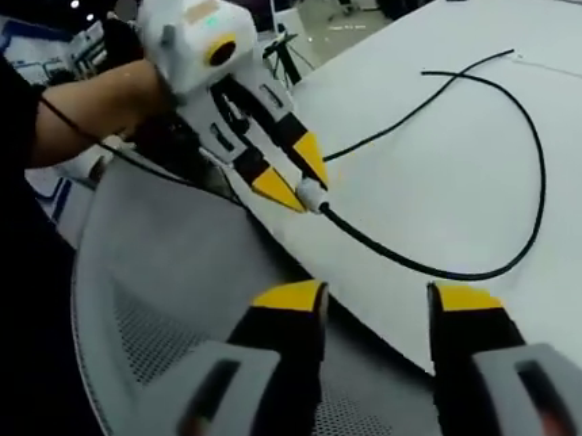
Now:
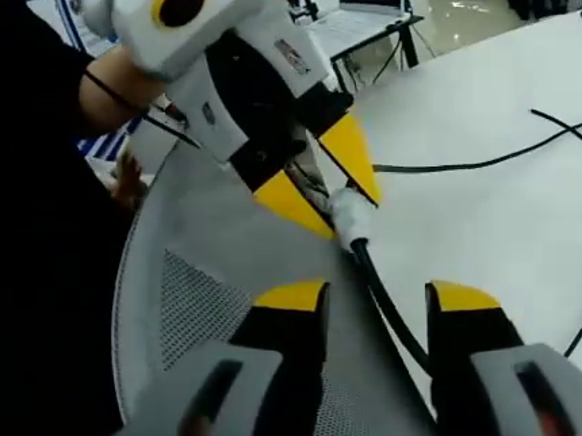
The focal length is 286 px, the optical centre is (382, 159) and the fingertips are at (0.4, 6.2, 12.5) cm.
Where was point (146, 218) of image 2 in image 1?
[91, 247]
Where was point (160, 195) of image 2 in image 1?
[100, 221]
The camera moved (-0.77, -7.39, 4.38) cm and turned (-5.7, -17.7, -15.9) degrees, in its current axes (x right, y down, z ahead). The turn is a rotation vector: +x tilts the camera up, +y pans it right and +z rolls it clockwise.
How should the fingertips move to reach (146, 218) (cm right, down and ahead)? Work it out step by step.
Match in image 1: (91, 247)
Lens distortion: too large to triangulate
Depth by eye ~ 17.4 cm
Right of the camera ~ -19.6 cm
Down from the camera ~ 4.9 cm
From the fingertips = (right, down, depth) - fingertips = (-19.6, 4.9, 17.4) - (0.4, 6.2, 12.5) = (-20.0, -1.3, 4.9) cm
Between the fingers? no
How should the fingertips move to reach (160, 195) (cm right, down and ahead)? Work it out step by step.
Match in image 1: (100, 221)
Lens distortion: too large to triangulate
Depth by eye ~ 20.1 cm
Right of the camera ~ -20.2 cm
Down from the camera ~ 3.3 cm
From the fingertips = (right, down, depth) - fingertips = (-20.2, 3.3, 20.1) - (0.4, 6.2, 12.5) = (-20.6, -2.9, 7.6) cm
Between the fingers? no
